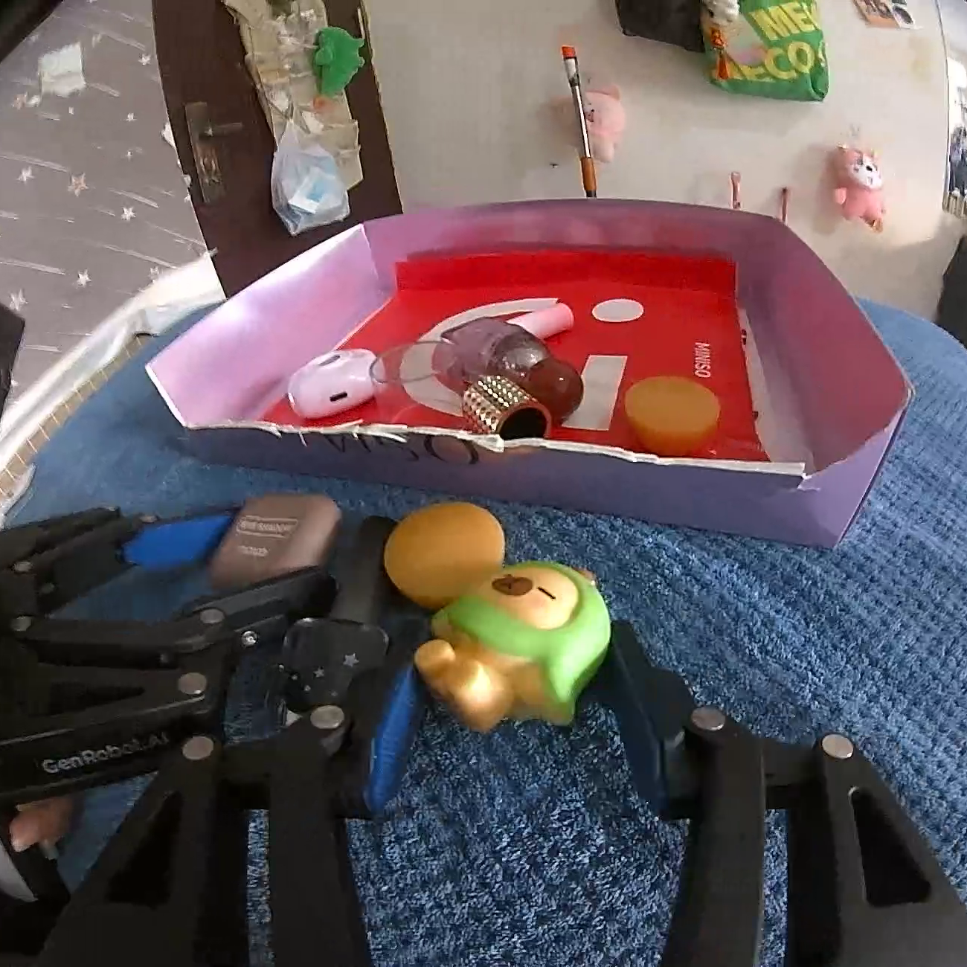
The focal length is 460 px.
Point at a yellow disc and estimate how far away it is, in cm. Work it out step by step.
Position in the image: (445, 549)
Opposite edges: (393, 582), (494, 517)
Apparent size = sqrt((494 - 393)^2 + (582 - 517)^2) = 120 px
Real size: about 3.7 cm
Distance from the camera = focal length * real size / apparent size = 460 * 3.7 / 120 = 14.2 cm
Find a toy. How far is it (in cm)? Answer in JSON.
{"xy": [515, 649], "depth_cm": 9.4}
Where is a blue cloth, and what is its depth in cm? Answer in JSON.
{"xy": [553, 824], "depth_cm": 9.3}
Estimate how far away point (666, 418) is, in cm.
15.8
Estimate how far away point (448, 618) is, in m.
0.104
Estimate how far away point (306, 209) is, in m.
0.761
